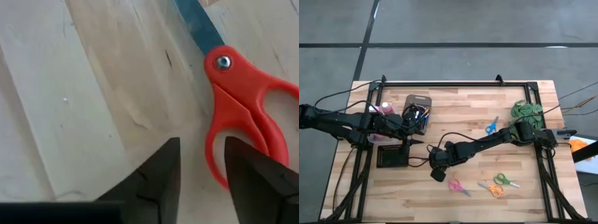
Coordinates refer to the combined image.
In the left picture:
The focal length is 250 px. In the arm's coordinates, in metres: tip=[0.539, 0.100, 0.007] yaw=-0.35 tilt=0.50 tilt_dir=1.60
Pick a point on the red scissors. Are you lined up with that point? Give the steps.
Red scissors: pixel (261, 117)
Going straight down, the gripper lands at: (209, 151)
Gap right in the picture ≈ 0.023 m
Gap up in the picture ≈ 0.015 m
Picture right, in the arm's axes = (cos(yaw), sin(yaw)) = (cos(-0.35), sin(-0.35)) = (0.939, -0.343)
Picture up, in the arm's axes = (-sin(yaw), cos(yaw)) = (0.343, 0.939)
Move = gap right × picture right + gap up × picture up = 0.023 × (0.939, -0.343) + 0.015 × (0.343, 0.939) = (0.027, 0.006) m
Goal = tip + move = (0.539, 0.100) + (0.027, 0.006) = (0.566, 0.106) m
Distance to move = √(0.027² + 0.006²) = 0.028 m
Lined up (within 0.02 m)? 0.028 ≥ 0.02, so no
